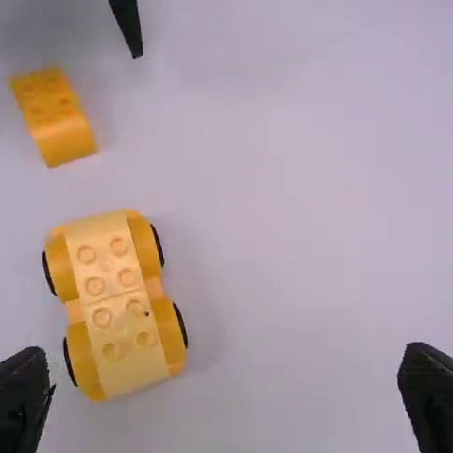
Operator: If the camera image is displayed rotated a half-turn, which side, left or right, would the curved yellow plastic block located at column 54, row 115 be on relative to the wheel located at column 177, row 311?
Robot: Right
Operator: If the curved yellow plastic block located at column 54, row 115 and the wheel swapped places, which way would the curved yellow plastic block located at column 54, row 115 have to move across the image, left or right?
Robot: Right
